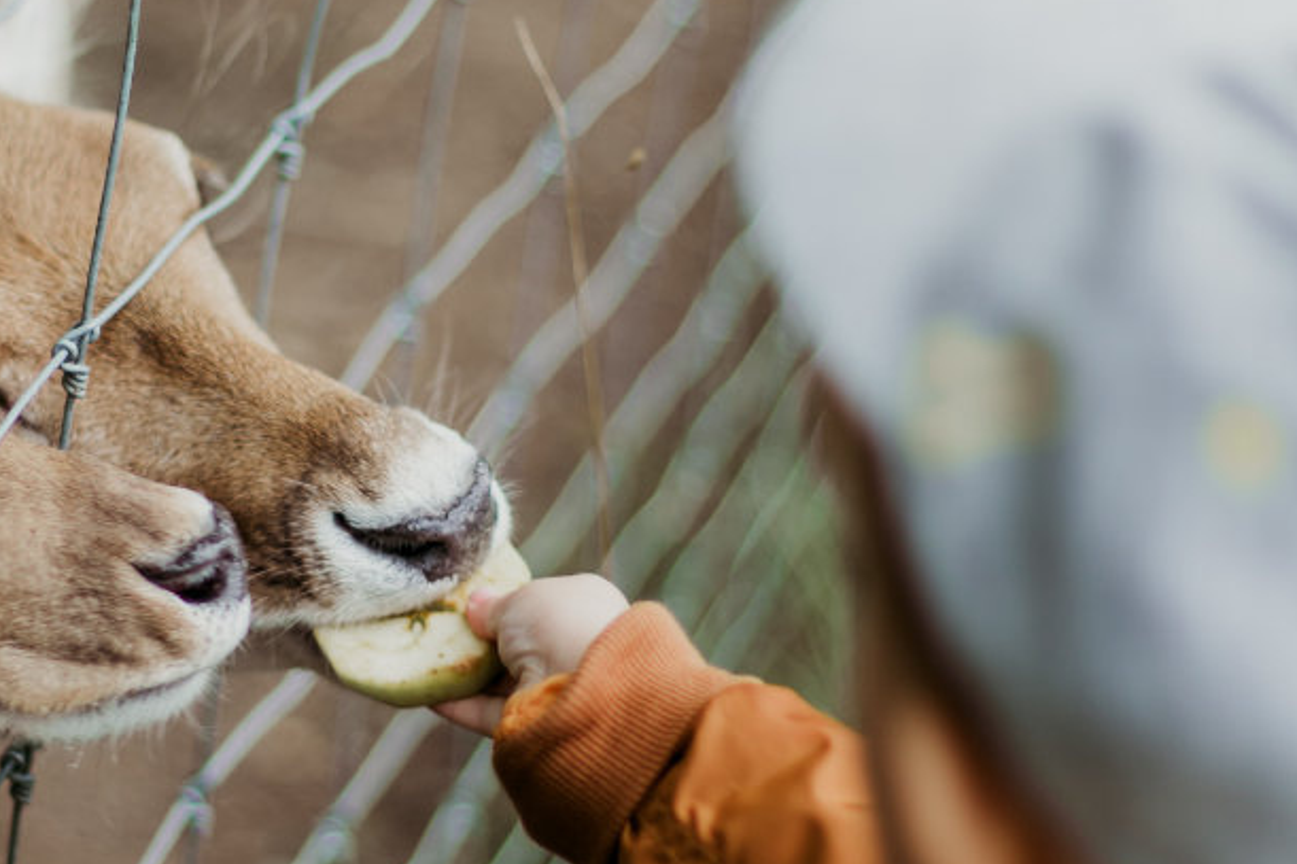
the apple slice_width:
3.0 centimeters
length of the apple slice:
6.6 centimeters
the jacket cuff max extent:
7.4 centimeters
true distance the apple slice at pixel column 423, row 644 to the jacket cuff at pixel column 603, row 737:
11.7 centimeters
